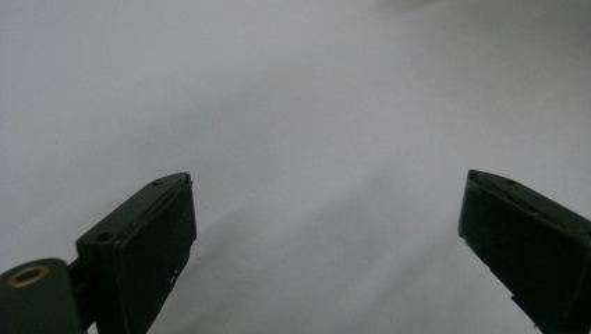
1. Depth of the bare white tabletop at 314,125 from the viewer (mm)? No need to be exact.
around 144 millimeters
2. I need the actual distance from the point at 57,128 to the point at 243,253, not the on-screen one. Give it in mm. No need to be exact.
around 101 millimeters
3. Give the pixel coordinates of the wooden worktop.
I don't see any wooden worktop in this image.
